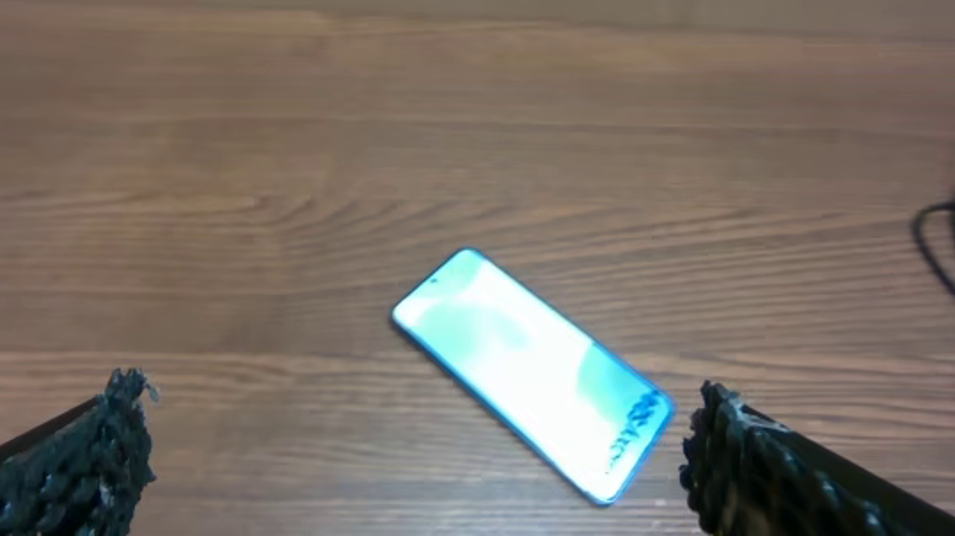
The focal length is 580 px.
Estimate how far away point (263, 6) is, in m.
0.571
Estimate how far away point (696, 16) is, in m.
0.598
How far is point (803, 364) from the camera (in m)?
0.351
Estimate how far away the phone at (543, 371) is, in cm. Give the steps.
Real size ≈ 15.6 cm
Edge pixels: (433, 273), (643, 460)
Size in pixels = √((643 − 433)² + (460 − 273)²) = 281 px
Distance = focal length × real size / size in pixels = 580 × 15.6 / 281 = 32.2 cm
